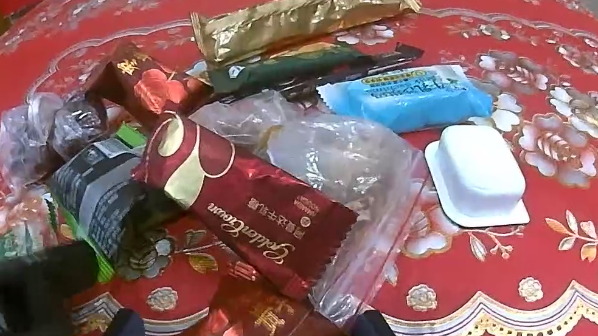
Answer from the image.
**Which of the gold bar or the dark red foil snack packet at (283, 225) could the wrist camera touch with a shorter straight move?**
the dark red foil snack packet

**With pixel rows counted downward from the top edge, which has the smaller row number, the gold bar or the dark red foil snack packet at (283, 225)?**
the gold bar

